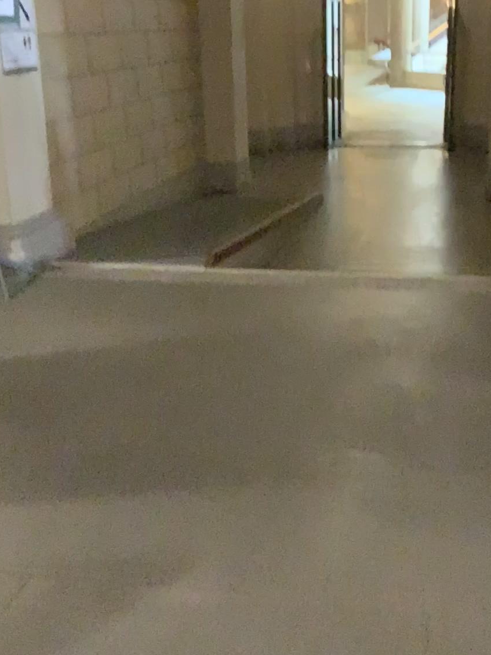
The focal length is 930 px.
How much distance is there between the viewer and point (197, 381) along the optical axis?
3952mm

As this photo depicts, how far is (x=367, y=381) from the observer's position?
3.88 metres

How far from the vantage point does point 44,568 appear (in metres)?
2.66

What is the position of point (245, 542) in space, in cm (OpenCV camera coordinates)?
(0, 62, 274)

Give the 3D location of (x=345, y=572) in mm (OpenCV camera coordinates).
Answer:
(274, 668, 2572)

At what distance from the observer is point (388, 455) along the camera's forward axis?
10.6ft

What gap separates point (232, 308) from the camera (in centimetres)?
484

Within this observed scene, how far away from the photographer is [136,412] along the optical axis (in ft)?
12.0

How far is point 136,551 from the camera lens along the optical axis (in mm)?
2718

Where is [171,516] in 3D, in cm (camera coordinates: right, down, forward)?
(-22, 57, 289)

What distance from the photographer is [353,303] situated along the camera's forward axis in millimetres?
4822

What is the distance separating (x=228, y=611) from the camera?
2440mm
